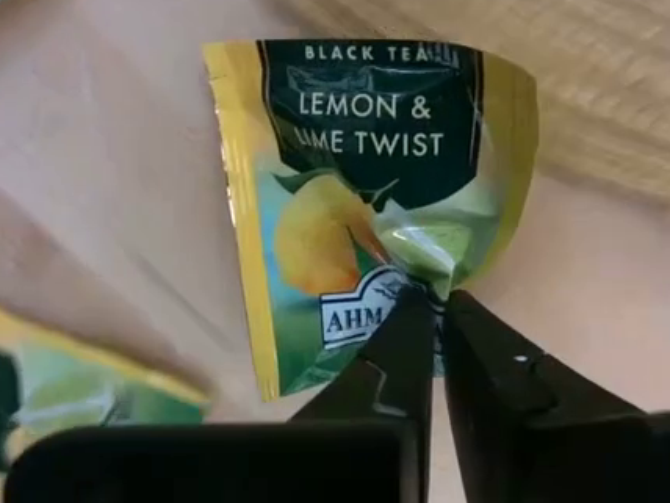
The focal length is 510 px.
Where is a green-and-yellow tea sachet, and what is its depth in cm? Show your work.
Pixel: (379, 129)
Endpoints: (235, 222), (530, 175)
Span in the image = √((530 - 235)² + (222 - 175)²) = 299 px
Real span ≈ 6.1 cm
Distance from the camera = focal length × real span / span in the image = 510 × 6.1 / 299 = 10.4 cm
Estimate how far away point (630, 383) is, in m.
0.11
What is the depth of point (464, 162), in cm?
9.7
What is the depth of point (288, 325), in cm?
11.3
